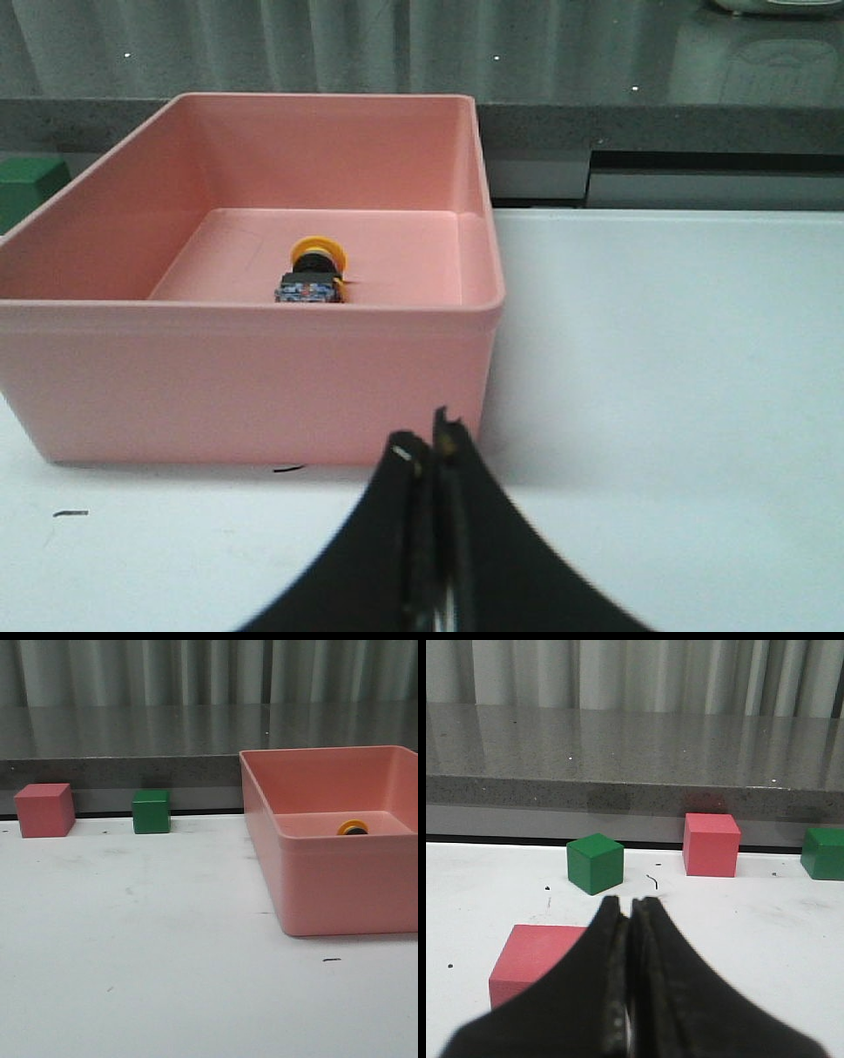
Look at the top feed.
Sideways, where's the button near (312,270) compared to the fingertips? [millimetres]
75mm to the left
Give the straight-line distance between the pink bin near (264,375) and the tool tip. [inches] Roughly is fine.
8in
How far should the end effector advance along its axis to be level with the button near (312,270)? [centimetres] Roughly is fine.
31cm
